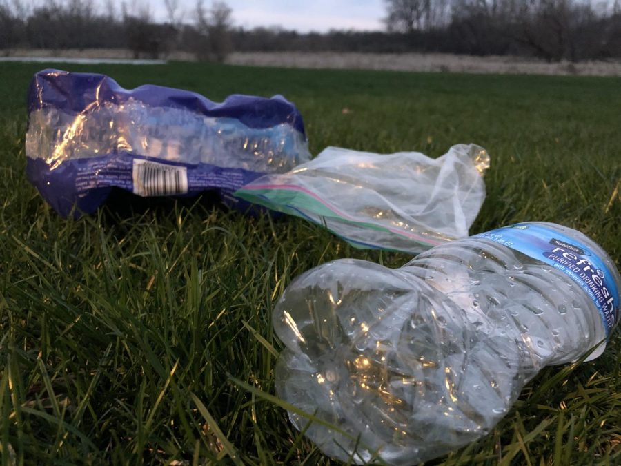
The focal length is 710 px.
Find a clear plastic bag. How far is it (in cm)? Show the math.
Position in the image: (381, 196)
Opposite edges: (234, 194), (483, 196)
Size in pixels = √((483 − 234)² + (196 − 194)²) = 249 px
Physical size ≈ 17.9 cm
Depth = focal length × physical size ÷ size in pixels = 710 × 17.9 ÷ 249 = 51.0 cm
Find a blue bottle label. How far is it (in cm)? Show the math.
Position in the image: (565, 262)
Opposite edges: (504, 226), (617, 299)
Size in pixels = √((617 − 504)² + (299 − 226)²) = 135 px
Physical size ≈ 6.9 cm
Depth = focal length × physical size ÷ size in pixels = 710 × 6.9 ÷ 135 = 36.3 cm
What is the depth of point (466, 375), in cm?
32.7
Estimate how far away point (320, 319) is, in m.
0.328
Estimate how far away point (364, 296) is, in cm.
33.0
